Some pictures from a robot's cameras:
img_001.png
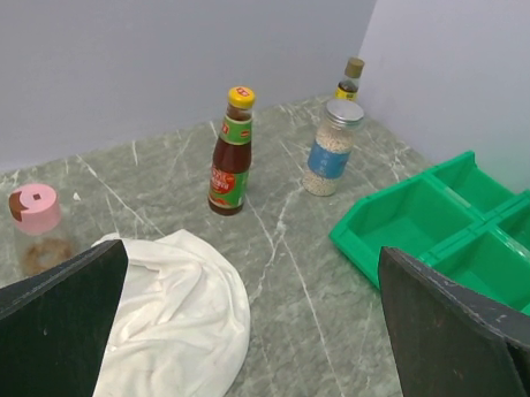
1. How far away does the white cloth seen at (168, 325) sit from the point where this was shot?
49.3 centimeters, roughly.
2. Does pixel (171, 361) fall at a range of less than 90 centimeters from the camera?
Yes
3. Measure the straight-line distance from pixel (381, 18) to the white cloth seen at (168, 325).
Around 71.6 centimeters, point to point.
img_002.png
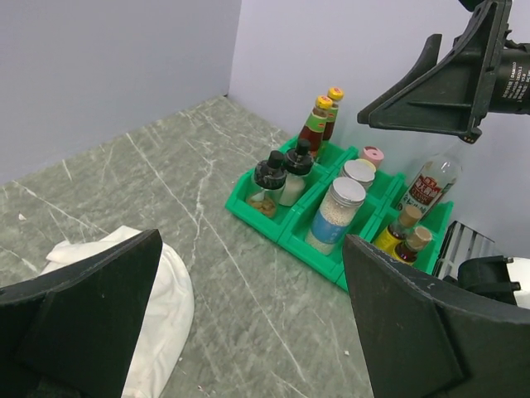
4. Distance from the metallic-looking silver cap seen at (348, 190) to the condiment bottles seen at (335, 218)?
That's roughly 4.9 centimeters.
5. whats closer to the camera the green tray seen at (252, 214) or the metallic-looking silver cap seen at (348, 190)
The metallic-looking silver cap is closest.
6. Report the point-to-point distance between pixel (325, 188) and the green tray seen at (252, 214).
15.6 centimeters
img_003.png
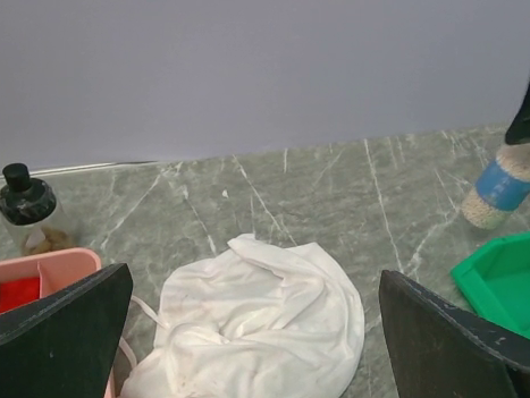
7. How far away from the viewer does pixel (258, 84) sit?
Pixel (258, 84) sits about 68.4 centimeters away.
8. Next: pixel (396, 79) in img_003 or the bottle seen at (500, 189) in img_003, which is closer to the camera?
The bottle seen at (500, 189) in img_003 is nearer.
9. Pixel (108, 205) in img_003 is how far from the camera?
About 64.8 centimeters from the camera.
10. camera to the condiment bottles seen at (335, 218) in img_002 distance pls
It's roughly 53.1 centimeters from the lens.
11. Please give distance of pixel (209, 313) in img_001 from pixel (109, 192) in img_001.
~25.1 centimeters
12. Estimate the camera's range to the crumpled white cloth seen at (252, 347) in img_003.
About 46.6 centimeters from the camera.
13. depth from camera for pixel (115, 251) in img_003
Estimated at 58.8 centimeters.
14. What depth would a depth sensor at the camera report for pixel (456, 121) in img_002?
Somewhere near 27.2 centimeters.
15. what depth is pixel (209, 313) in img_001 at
It's about 52.5 centimeters away.
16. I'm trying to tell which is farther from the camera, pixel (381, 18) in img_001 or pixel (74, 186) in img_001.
The more distant is pixel (381, 18) in img_001.
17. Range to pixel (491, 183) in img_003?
It's 54.2 centimeters away.
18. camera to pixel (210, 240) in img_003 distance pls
Its depth is about 61.2 centimeters.
